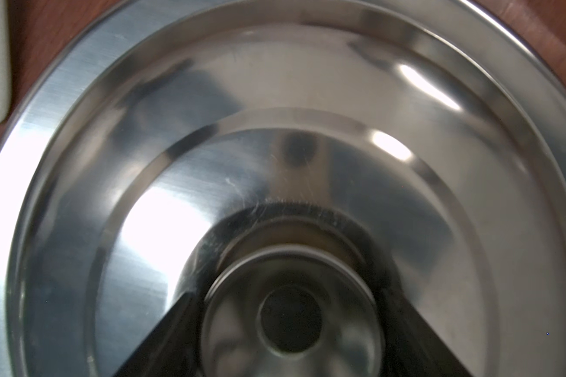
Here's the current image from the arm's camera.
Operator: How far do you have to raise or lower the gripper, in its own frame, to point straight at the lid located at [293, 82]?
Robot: Up 60 millimeters
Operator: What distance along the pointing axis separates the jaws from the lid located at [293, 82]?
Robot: 41 millimeters
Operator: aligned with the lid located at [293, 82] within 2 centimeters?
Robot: No
